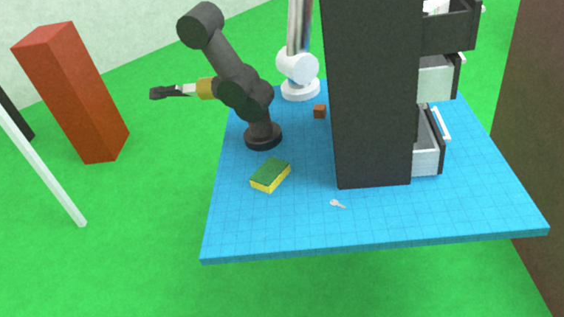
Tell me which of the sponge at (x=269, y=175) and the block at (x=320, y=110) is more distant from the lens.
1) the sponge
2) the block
2
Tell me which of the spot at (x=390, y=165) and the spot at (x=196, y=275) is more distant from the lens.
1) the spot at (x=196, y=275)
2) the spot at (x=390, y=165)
1
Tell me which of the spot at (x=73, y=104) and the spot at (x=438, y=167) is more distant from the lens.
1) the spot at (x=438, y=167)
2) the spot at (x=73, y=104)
2
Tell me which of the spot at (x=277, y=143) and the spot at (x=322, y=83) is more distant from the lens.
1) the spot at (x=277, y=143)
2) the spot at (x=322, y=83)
2
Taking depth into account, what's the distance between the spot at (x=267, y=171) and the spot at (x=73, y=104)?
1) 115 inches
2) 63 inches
2
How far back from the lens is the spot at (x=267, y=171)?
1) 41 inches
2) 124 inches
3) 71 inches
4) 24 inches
1
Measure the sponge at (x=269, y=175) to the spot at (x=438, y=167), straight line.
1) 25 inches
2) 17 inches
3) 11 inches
2
